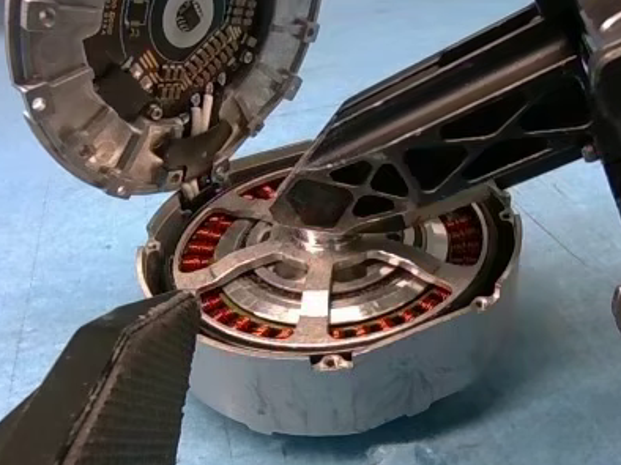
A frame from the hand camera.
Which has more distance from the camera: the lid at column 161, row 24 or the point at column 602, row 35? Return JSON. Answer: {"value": "lid at column 161, row 24"}
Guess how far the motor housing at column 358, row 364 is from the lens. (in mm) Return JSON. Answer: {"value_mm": 134}
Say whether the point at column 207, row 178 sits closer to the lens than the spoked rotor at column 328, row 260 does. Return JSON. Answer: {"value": false}
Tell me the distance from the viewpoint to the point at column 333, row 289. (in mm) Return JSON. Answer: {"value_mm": 151}
